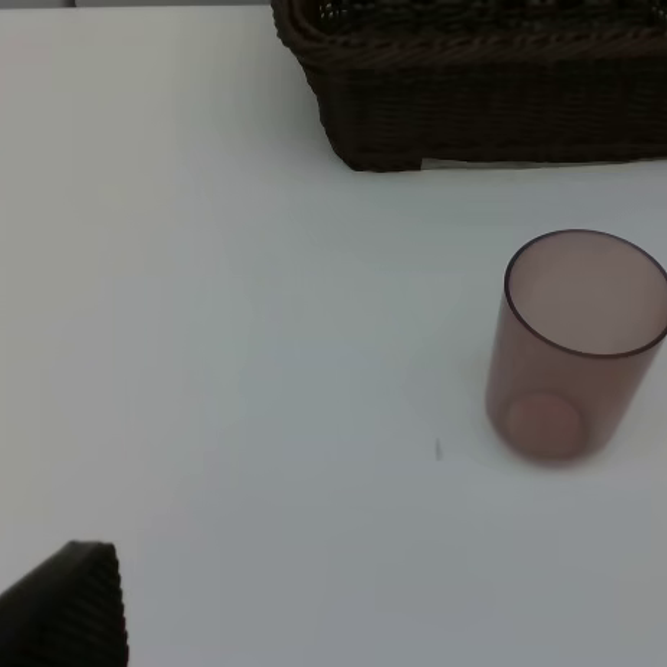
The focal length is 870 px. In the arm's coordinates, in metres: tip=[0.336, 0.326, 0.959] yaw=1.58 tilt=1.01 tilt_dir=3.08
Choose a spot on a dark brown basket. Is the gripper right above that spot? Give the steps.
Dark brown basket: pixel (535, 108)
Where the gripper would land: below the image
Error right in the image ≈ 0.109 m
Error up in the image ≈ 0.345 m
Image right, in the arm's axes = (cos(yaw), sin(yaw)) = (cos(1.58), sin(1.58)) = (-0.009, 1.000)
Image up, in the arm's axes = (-sin(yaw), cos(yaw)) = (-1.000, -0.009)
Move = error right * image right + error up * image up = 0.109 * (-0.009, 1.000) + 0.345 * (-1.000, -0.009) = (-0.346, 0.106) m
New position = tip + move = (0.336, 0.326) + (-0.346, 0.106) = (-0.010, 0.432) m
Length of the move = sqrt((-0.346)^2 + 0.106^2) = 0.362 m
Lined up (within 0.02 m)? 0.362 >= 0.02, so no
